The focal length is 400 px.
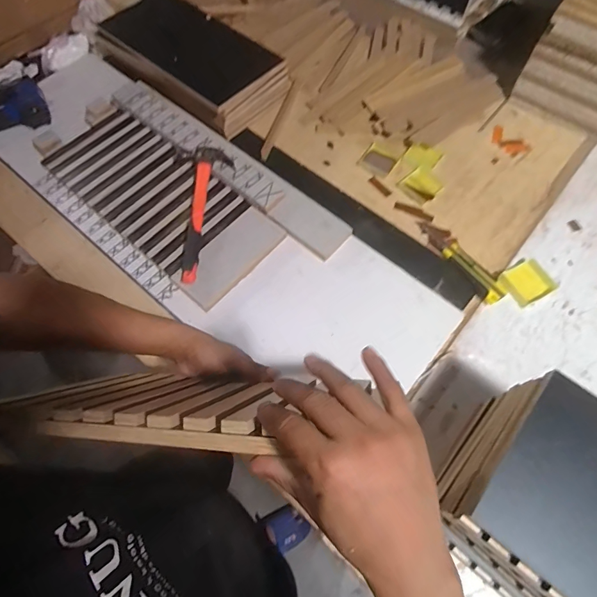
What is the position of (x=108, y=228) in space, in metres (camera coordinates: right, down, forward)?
(-0.322, -0.119, 0.686)

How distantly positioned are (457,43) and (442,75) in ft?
0.468

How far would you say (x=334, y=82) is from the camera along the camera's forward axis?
33.63 inches

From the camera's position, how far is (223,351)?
1.487 ft

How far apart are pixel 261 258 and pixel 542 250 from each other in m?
0.486

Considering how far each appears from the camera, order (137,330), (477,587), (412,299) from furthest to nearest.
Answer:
(412,299), (477,587), (137,330)

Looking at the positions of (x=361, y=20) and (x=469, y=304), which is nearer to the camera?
(x=469, y=304)

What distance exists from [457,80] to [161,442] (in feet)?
2.859

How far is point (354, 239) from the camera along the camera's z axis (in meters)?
0.677

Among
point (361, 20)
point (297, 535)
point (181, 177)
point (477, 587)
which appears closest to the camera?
point (477, 587)

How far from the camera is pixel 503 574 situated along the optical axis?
45.0 centimetres

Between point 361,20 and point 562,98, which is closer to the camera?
point 562,98

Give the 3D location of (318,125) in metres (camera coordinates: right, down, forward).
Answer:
(0.041, -0.351, 0.820)

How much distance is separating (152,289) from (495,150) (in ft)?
2.295

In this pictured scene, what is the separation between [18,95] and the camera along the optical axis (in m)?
0.776

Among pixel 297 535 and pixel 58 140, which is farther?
pixel 297 535

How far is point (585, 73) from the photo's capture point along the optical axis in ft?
2.396

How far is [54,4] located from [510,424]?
1.152m

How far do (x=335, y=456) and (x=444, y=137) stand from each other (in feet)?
2.449

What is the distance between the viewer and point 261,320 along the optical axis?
632 millimetres

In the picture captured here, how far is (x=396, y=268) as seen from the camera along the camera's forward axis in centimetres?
66.9

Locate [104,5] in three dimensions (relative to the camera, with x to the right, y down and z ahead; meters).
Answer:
(-0.433, -0.652, 0.899)

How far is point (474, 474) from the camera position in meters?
0.433
